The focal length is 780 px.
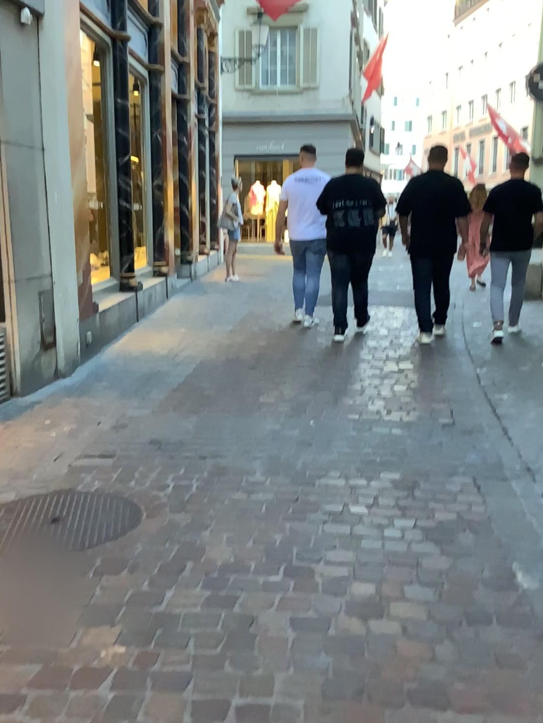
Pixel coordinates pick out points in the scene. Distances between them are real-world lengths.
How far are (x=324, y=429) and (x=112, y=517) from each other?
151cm

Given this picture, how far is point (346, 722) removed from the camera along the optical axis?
73.5 inches

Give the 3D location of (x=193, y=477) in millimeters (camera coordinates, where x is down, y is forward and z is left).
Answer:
(541, 3612, 365)

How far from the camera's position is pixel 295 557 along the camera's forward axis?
108 inches

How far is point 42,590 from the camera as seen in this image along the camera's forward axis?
8.39 ft

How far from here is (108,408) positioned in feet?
15.9

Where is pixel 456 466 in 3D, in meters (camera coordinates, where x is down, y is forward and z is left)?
(0.50, 3.74, -0.89)

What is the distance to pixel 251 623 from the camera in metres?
2.32

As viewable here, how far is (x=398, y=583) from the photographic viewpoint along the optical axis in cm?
256

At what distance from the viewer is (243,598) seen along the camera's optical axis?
247 cm

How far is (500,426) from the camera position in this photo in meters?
4.39

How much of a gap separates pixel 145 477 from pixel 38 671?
1568 mm

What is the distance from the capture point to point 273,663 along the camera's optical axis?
6.91 ft

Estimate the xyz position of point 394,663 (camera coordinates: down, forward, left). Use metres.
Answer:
(0.82, 2.12, -0.33)
